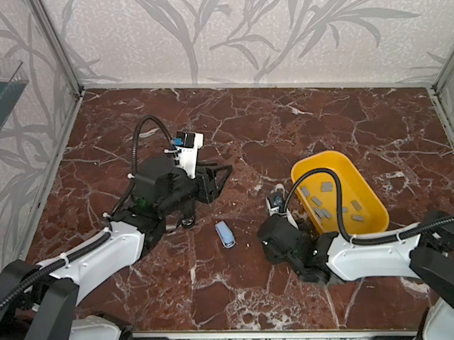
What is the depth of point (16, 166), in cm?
96.7
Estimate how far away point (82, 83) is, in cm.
125.7
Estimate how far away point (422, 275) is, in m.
0.481
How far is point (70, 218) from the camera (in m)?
0.953
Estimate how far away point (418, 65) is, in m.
1.223
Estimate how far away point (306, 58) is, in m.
1.211
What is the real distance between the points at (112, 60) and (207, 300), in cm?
76.0
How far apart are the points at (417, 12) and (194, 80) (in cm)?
70.4
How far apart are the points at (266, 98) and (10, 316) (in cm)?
88.6
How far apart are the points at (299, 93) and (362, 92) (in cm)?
20.2
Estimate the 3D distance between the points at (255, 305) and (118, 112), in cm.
68.9
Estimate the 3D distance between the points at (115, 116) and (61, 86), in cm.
20.6
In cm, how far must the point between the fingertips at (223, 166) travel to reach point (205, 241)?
20.5
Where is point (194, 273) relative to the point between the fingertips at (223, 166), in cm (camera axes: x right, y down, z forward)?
-6.7, 24.6, 1.7
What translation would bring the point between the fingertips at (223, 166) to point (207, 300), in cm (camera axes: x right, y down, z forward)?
-3.5, 29.0, -2.1
